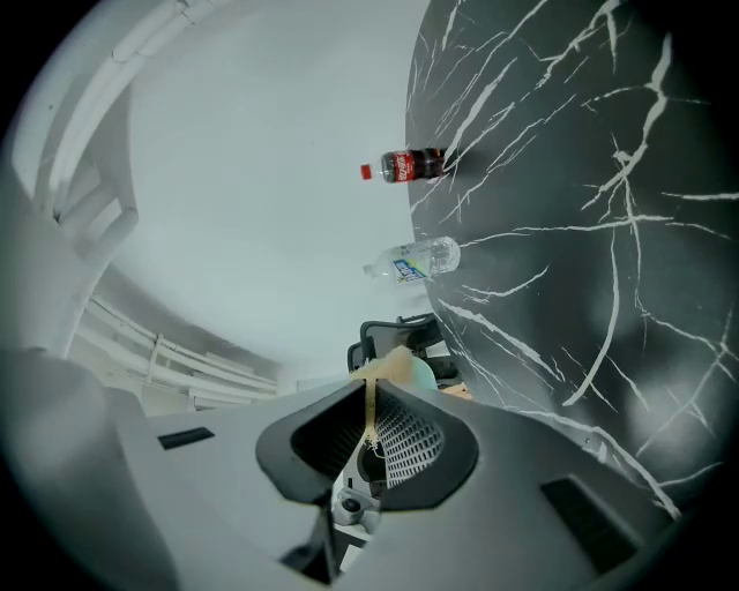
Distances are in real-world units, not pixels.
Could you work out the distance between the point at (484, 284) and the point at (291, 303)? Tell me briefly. 125.8 cm
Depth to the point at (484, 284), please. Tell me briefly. Depth: 26.6 cm.
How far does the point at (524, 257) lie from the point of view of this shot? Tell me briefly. That's 16.8 cm.
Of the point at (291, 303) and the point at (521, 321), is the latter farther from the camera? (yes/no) No.
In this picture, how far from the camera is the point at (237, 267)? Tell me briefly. That's 87.2 cm.
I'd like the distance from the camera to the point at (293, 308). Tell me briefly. 130.9 cm from the camera.
